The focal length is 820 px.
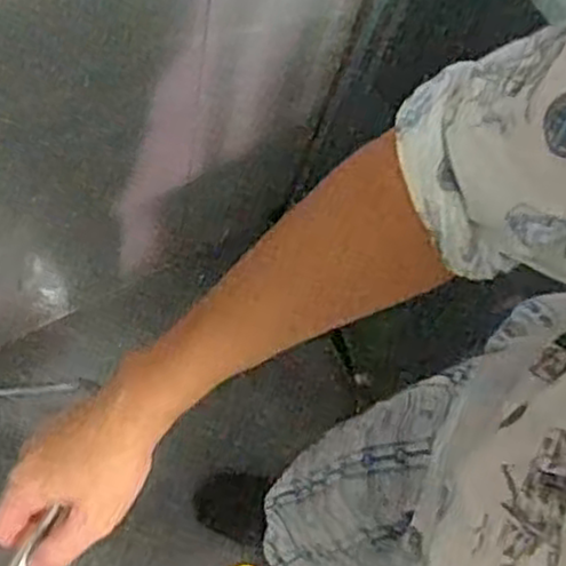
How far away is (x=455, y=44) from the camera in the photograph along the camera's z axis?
3.129ft

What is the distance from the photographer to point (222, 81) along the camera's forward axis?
0.970m

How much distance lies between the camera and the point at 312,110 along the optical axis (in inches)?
41.49

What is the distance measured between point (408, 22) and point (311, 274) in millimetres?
547

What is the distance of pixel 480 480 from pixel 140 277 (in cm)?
93.0

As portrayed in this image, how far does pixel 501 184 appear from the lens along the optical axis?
0.389m

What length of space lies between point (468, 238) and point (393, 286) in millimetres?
70

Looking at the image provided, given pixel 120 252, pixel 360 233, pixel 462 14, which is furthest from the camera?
pixel 120 252

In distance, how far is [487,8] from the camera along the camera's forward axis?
91.0 centimetres

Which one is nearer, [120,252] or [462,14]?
[462,14]

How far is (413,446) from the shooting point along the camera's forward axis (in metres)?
0.635

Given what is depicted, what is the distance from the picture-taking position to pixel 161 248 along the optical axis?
4.131 ft

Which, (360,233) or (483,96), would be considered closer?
(483,96)

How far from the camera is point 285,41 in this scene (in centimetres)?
93.6

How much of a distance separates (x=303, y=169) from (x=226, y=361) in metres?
0.684

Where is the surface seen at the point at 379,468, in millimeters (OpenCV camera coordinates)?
(73, 146, 673)

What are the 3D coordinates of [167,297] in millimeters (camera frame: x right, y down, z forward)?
(-192, 25, 1352)

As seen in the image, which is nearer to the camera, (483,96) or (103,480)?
(483,96)

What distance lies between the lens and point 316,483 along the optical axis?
802mm

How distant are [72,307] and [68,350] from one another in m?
0.085

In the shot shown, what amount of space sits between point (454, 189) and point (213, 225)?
850 millimetres

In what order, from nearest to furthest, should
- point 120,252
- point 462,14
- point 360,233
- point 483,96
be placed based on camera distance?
point 483,96 → point 360,233 → point 462,14 → point 120,252

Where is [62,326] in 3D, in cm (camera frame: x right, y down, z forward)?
(-36.6, 7.3, 133.1)
